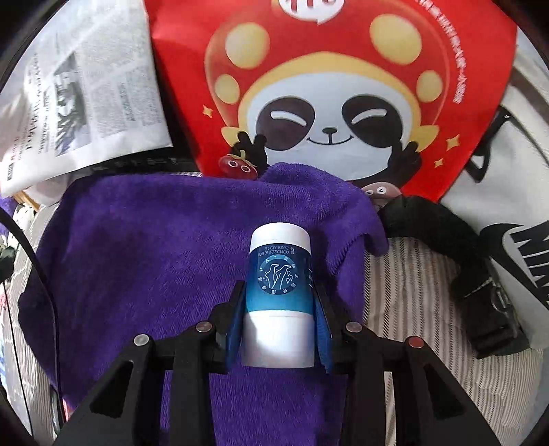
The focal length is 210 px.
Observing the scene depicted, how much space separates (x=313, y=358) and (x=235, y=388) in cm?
5.5

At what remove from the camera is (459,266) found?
0.438ft

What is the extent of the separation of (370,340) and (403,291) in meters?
0.087

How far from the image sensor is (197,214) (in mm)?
155

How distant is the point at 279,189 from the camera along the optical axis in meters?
0.134

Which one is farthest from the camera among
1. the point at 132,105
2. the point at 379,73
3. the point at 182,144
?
the point at 182,144

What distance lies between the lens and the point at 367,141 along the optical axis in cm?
11.8

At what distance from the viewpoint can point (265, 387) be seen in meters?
0.101

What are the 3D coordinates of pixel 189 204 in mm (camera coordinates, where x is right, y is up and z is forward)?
(-69, 22, 153)

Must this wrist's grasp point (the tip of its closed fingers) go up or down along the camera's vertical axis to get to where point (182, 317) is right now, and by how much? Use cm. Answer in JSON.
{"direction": "down", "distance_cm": 2.0}

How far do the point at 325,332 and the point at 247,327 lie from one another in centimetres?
3.7

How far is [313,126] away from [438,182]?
112 mm

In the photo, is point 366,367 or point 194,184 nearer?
point 366,367

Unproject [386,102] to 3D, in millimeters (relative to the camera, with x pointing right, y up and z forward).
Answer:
(62, 74, 92)

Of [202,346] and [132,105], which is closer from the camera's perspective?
[202,346]

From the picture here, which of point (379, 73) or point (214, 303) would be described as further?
point (214, 303)

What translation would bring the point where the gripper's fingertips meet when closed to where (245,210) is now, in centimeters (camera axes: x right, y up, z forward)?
(-2.4, 5.2, 1.4)

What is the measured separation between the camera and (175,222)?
160 millimetres

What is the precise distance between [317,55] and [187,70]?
3.14 inches

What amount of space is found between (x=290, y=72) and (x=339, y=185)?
2.89 inches

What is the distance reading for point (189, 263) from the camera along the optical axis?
0.144 meters

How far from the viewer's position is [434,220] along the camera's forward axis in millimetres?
137

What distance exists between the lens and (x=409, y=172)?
131 mm

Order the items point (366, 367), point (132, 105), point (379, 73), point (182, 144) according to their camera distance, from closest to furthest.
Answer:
point (366, 367), point (379, 73), point (132, 105), point (182, 144)

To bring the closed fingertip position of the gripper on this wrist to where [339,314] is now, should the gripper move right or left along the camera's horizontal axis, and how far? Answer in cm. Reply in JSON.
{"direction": "right", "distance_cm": 2.6}

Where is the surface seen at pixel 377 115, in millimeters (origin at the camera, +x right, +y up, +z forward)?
(58, 70, 101)

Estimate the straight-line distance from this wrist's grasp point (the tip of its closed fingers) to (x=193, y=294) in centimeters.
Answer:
6.0
